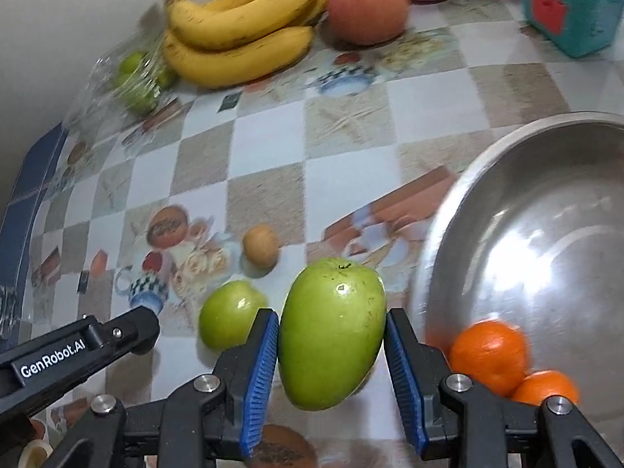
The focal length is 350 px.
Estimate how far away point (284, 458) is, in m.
0.178
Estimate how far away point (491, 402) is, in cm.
6.8
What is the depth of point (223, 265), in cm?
24.5
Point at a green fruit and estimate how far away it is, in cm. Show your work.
Location: (334, 316)
Endpoints: (280, 323), (379, 348)
Size in pixels = √((379 − 280)² + (348 − 323)²) = 102 px
True size ≈ 3.4 cm
Depth = focal length × true size ÷ size in pixels = 350 × 3.4 ÷ 102 = 11.7 cm
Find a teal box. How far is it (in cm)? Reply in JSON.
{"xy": [581, 18], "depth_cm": 16.7}
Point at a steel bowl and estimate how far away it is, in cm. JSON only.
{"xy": [588, 232], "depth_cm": 16.5}
